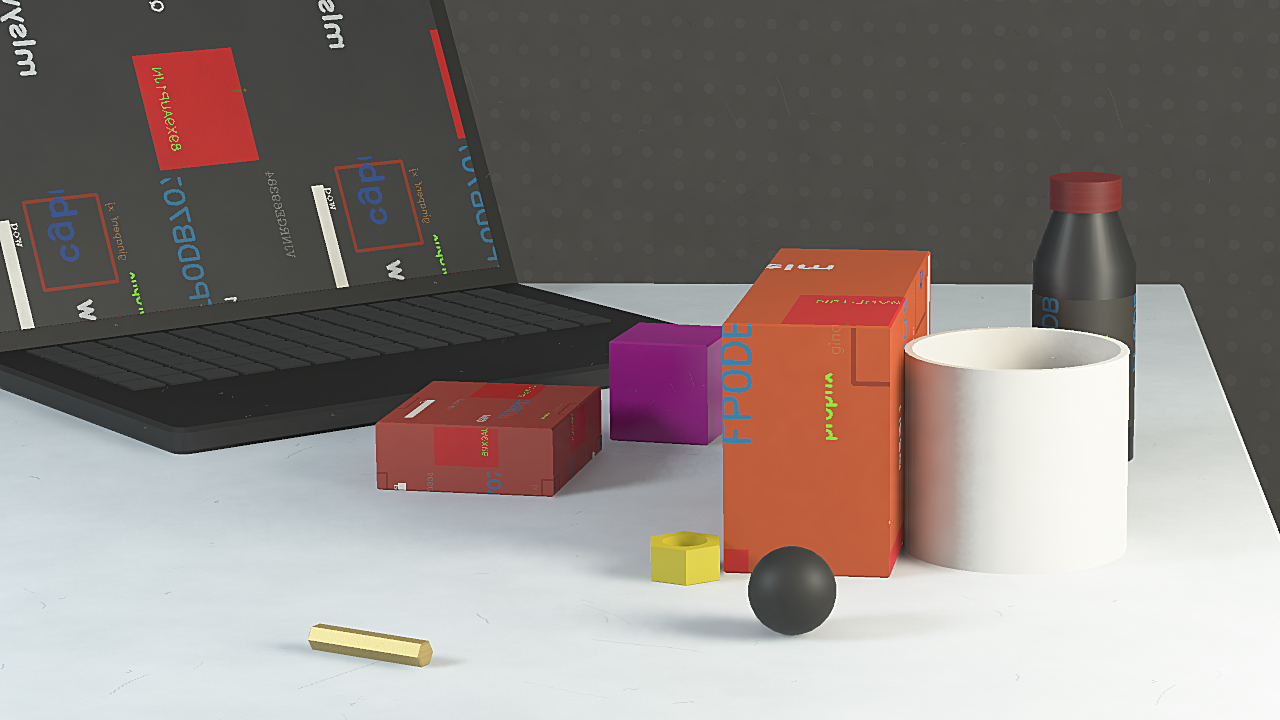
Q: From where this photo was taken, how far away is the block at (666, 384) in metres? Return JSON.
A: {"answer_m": 1.59}
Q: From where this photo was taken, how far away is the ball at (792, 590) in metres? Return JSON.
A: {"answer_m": 1.28}
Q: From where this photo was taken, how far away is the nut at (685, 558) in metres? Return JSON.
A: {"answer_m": 1.36}
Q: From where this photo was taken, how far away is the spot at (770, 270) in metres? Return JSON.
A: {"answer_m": 1.47}
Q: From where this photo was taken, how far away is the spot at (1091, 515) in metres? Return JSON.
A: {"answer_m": 1.37}
